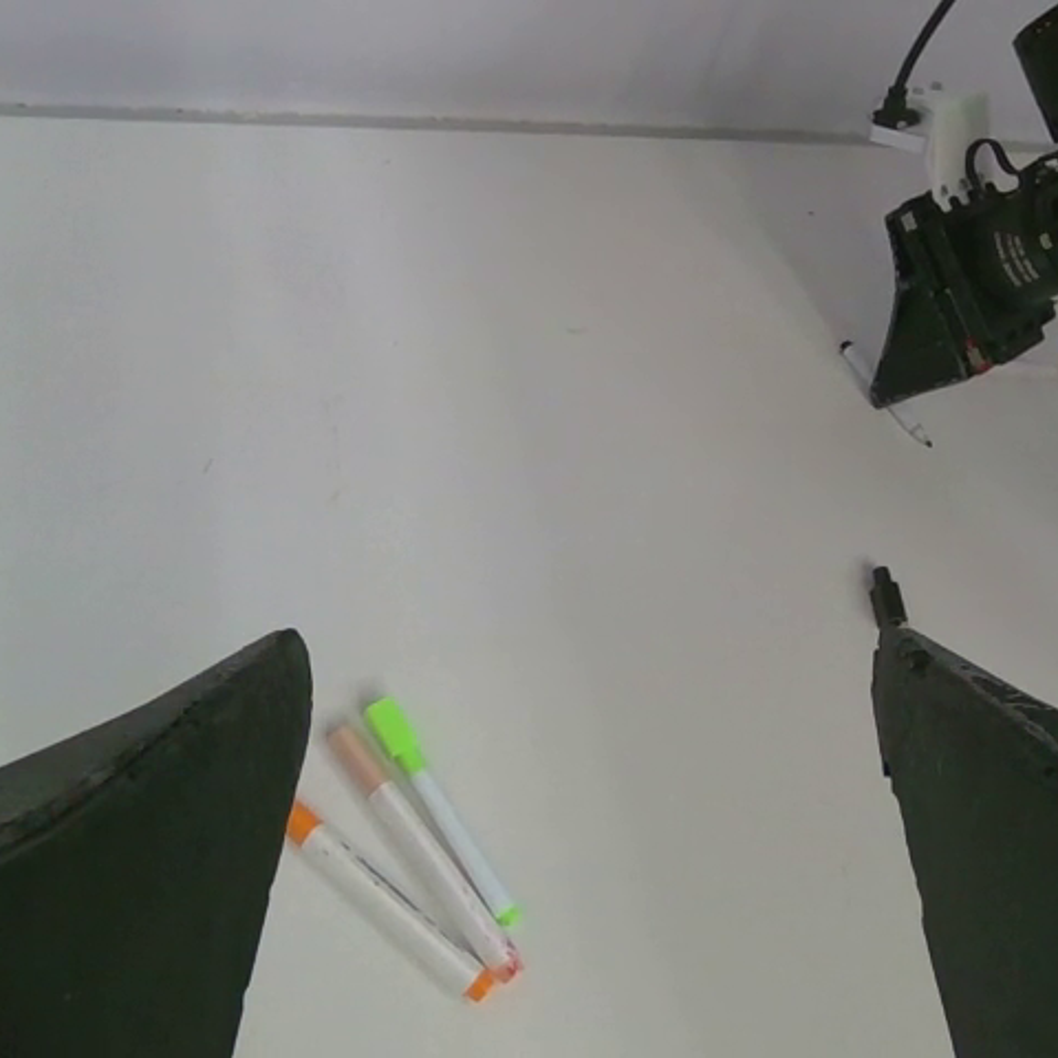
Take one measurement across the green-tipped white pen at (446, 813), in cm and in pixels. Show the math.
True size ≈ 10.7 cm
Edges: (375, 702), (515, 921)
Size in the image = √((515 − 375)² + (921 − 702)²) = 260 px
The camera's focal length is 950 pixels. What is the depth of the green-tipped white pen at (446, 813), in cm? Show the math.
Depth = focal length × true size / size in the image = 950 × 10.7 / 260 = 39.1 cm
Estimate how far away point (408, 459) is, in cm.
48.1
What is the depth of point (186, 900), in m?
0.10
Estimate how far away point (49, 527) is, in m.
0.42
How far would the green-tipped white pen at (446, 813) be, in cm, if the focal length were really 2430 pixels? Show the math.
Depth = focal length × true size / size in the image = 2430 × 10.7 / 260 = 100.0 cm
